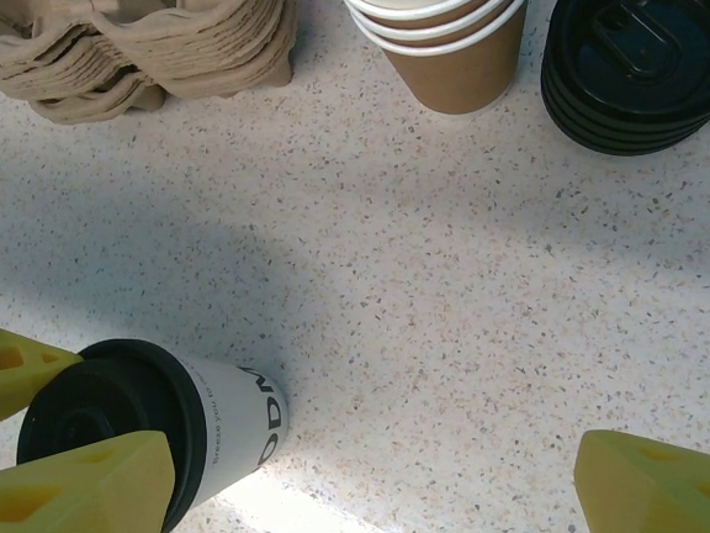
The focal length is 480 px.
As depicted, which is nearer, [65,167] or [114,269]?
[114,269]

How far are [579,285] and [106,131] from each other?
0.369m

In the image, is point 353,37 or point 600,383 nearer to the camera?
point 600,383

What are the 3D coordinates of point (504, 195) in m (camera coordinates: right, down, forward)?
(0.087, -0.041, 0.278)

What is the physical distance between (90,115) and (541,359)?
13.14 inches

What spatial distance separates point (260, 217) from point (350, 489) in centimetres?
18.1

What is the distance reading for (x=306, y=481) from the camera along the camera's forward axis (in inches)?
11.18

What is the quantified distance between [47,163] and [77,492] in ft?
1.388

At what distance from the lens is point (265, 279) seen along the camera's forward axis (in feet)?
1.047

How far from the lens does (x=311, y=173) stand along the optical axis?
323mm

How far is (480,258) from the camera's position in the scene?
275 millimetres

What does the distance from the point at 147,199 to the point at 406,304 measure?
0.708ft

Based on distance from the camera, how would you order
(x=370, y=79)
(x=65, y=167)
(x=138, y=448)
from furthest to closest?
(x=65, y=167), (x=370, y=79), (x=138, y=448)

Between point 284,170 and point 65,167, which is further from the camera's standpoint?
point 65,167

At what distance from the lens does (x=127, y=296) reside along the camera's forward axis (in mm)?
354

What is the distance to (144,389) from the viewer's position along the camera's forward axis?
0.628 ft

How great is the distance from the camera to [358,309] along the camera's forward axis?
0.294 metres

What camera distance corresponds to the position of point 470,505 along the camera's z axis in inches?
9.93

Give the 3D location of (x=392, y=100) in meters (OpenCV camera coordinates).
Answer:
(0.024, -0.107, 0.313)

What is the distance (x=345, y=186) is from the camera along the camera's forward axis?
31.2 centimetres

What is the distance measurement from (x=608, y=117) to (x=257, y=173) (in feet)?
0.719

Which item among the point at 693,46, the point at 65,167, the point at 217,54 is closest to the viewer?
the point at 693,46

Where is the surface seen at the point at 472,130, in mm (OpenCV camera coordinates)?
(71, -82, 292)
